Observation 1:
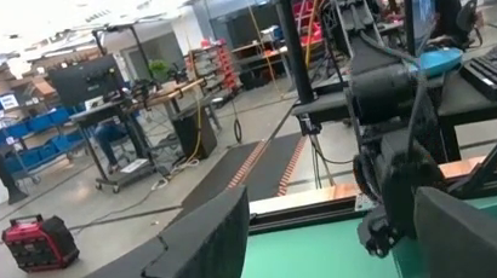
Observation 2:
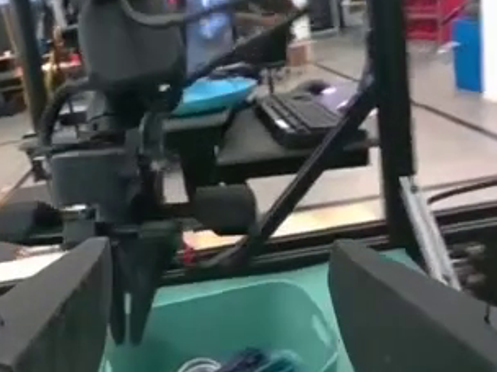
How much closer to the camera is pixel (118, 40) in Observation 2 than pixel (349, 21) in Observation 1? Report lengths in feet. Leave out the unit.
0.6
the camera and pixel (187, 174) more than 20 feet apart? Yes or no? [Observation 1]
no
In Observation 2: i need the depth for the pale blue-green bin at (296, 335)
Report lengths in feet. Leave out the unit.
1.8
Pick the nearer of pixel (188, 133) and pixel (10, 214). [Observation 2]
pixel (10, 214)
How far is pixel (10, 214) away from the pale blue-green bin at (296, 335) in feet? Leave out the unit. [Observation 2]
1.0
